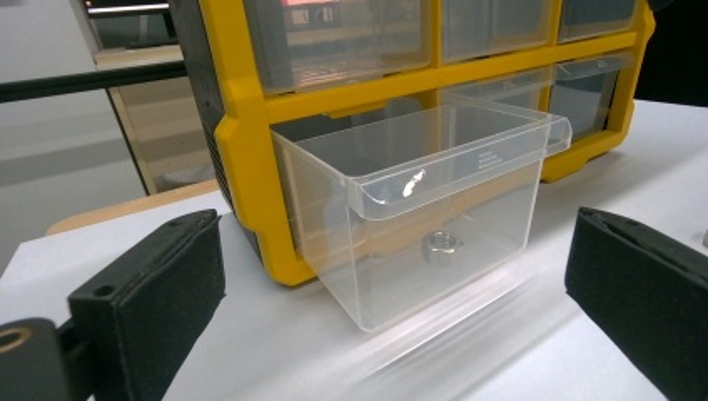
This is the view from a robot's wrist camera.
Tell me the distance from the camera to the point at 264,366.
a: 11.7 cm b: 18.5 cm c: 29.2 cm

b: 18.5 cm

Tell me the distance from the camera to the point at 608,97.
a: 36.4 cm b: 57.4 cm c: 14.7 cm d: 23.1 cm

a: 36.4 cm

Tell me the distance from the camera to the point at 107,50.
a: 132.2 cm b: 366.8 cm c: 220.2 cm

a: 132.2 cm

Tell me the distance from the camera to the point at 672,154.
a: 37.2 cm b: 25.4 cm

a: 37.2 cm

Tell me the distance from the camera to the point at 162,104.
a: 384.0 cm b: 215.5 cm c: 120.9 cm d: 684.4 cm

c: 120.9 cm

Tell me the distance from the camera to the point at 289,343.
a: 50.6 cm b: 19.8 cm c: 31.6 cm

b: 19.8 cm

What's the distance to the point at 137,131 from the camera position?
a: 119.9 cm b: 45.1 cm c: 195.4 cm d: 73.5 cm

a: 119.9 cm

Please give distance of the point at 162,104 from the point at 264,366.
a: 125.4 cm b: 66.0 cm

a: 125.4 cm

